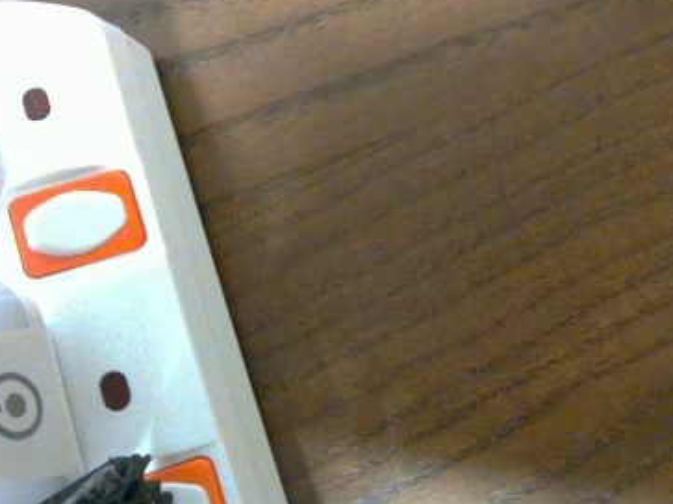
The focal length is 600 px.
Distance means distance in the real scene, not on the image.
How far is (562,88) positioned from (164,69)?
0.284 ft

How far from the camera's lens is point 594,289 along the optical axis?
108 millimetres

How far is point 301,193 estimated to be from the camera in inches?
5.04

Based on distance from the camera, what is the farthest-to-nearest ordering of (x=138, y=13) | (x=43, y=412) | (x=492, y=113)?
1. (x=138, y=13)
2. (x=492, y=113)
3. (x=43, y=412)

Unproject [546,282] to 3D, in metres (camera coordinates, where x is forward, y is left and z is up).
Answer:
(0.111, -0.040, -0.006)

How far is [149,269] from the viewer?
0.376ft

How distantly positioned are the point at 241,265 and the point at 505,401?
0.200ft

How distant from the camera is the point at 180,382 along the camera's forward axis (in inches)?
4.38

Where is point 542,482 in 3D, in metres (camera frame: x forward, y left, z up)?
(0.108, -0.039, -0.043)

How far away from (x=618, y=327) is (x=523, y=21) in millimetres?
63

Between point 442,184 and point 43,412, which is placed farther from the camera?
point 442,184

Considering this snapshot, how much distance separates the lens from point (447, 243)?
11.8 cm

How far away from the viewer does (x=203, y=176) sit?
13.5 centimetres

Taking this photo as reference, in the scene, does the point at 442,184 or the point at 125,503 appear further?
the point at 442,184

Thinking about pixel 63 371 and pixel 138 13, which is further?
pixel 138 13

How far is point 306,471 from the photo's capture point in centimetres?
12.2

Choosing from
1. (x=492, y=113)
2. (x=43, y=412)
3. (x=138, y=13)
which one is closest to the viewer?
(x=43, y=412)

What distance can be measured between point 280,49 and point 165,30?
0.093 ft

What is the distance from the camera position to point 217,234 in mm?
133

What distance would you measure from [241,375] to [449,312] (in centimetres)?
4.3

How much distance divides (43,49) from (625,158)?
111mm

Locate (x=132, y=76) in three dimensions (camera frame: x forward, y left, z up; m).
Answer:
(0.127, 0.040, 0.035)

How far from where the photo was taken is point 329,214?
0.126m
